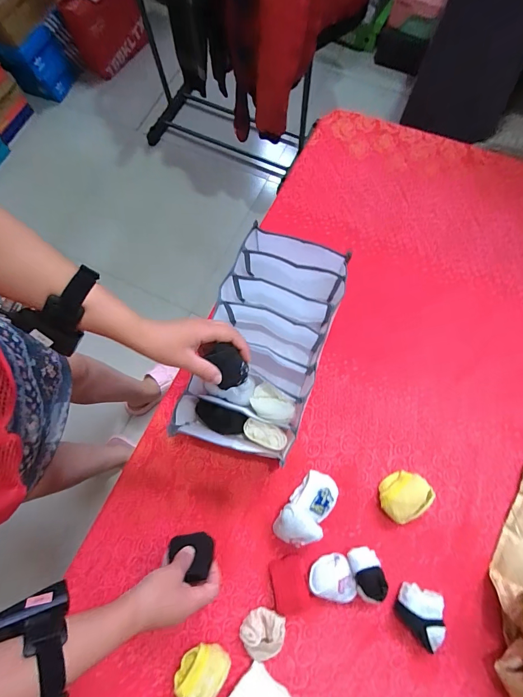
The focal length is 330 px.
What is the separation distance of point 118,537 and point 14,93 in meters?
1.61

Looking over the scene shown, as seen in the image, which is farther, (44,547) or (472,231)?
(44,547)

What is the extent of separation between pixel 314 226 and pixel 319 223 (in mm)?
11

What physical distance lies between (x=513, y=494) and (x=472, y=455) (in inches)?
3.24

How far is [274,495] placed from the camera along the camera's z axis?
1.821ft

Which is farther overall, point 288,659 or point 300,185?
point 300,185

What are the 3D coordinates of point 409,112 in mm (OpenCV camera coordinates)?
(420, -671, 934)

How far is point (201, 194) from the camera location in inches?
51.16

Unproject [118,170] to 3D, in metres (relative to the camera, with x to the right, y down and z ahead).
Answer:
(-0.599, -0.746, 1.378)

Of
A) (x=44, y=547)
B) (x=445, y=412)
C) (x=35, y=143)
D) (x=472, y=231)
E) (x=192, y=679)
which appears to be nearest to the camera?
(x=192, y=679)

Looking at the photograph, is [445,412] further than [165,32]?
No

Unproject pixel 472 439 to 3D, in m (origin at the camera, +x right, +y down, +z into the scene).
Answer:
(0.367, 0.159, 0.572)

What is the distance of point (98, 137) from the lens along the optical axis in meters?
1.35

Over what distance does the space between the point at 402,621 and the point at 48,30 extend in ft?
6.95

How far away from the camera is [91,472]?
2.695 ft

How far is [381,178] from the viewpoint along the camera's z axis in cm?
69.1

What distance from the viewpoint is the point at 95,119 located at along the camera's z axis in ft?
4.45

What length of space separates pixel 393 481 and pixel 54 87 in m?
1.83

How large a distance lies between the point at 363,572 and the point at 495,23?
3.694 ft

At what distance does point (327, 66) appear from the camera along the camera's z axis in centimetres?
139.4

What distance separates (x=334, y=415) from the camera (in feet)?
1.93

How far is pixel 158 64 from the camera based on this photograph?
1.28m

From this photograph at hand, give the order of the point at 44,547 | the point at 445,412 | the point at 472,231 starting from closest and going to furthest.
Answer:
the point at 445,412
the point at 472,231
the point at 44,547
